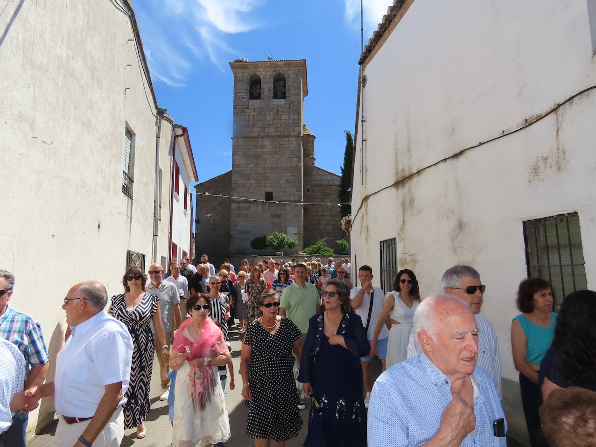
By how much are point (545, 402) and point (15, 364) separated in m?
2.66

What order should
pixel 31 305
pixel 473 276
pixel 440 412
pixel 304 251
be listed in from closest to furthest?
pixel 440 412, pixel 473 276, pixel 31 305, pixel 304 251

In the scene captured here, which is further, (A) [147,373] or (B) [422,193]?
(B) [422,193]

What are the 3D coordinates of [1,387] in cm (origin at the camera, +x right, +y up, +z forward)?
(-158, -88, 213)

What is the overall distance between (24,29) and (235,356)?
5877mm

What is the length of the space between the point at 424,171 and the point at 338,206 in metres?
21.4

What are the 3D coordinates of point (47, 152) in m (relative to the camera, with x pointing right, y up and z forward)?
(-2.75, 0.78, 4.37)

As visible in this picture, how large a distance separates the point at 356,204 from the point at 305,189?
16.5m

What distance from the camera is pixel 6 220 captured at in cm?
371

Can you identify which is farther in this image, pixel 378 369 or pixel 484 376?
pixel 378 369

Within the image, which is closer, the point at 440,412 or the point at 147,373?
the point at 440,412

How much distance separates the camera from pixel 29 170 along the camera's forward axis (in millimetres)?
4036

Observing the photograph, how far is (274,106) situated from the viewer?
26739mm

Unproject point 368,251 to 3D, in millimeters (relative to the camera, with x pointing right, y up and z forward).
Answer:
(1639, -656, 9427)

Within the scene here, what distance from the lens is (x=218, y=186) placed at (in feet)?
93.4

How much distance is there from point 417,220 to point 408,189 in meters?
0.69

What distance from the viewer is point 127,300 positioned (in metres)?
4.37

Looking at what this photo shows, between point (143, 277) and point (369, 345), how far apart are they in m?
2.56

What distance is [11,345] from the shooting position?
7.51 ft

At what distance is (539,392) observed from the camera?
9.64 ft

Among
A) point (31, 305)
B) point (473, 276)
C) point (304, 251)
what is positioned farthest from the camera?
point (304, 251)

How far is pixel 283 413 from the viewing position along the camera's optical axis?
11.2ft

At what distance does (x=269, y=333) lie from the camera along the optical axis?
3.54m
